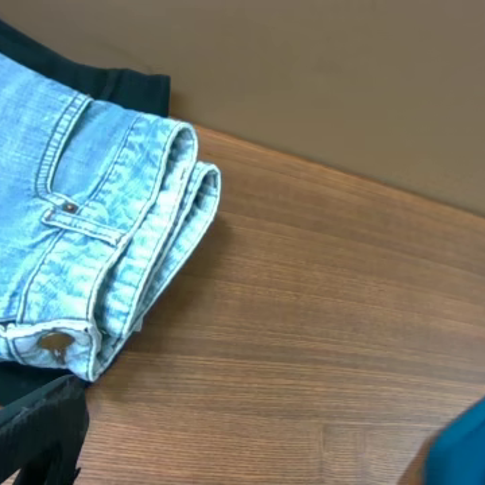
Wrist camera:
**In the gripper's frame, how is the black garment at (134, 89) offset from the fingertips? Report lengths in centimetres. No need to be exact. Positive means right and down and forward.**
[-14, -3, 31]

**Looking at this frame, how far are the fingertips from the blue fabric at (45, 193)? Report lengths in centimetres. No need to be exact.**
27

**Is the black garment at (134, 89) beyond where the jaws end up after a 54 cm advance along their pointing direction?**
no

